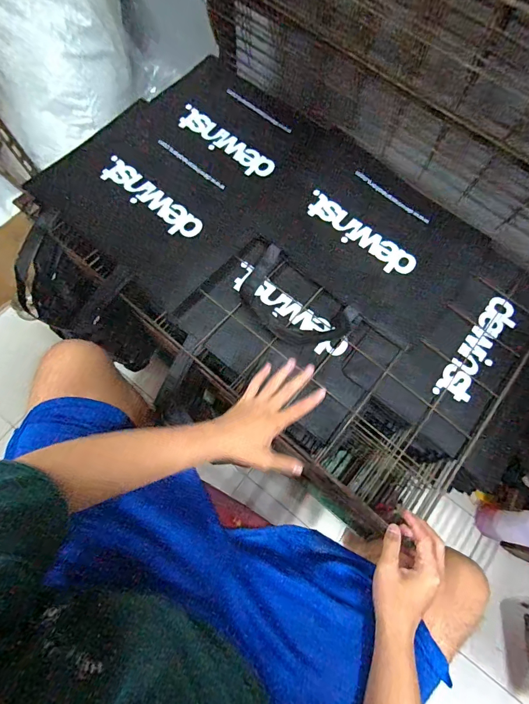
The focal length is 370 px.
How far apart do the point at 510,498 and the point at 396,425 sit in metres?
0.573

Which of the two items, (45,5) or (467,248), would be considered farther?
(45,5)

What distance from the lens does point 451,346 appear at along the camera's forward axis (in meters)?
0.751

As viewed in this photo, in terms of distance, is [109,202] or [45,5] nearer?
[109,202]

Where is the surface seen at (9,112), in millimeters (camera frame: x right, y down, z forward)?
(-755, -709, 1085)

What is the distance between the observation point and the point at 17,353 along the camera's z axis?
4.192 ft

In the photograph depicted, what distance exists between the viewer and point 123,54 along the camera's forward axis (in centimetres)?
107.5

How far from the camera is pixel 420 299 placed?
783mm

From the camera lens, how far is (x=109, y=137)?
32.78 inches

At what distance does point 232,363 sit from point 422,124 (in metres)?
0.622

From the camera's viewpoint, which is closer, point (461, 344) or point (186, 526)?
point (186, 526)

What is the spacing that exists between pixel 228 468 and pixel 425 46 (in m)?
1.022

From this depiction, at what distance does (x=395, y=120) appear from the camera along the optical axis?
77.5cm

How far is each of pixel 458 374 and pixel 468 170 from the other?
1.364ft

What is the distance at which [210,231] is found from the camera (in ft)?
2.565

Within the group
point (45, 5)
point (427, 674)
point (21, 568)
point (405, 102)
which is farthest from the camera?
point (45, 5)

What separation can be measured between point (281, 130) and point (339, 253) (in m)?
0.373

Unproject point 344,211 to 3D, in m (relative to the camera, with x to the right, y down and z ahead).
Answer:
(0.182, -0.319, 0.833)

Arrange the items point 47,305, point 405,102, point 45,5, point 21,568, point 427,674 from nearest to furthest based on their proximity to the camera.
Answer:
point 21,568 → point 427,674 → point 405,102 → point 47,305 → point 45,5

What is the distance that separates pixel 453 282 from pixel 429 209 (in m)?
0.172

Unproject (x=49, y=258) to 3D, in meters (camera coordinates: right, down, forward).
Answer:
(-0.474, -0.208, 0.810)

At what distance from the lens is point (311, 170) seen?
0.861 meters

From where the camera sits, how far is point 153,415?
714 millimetres
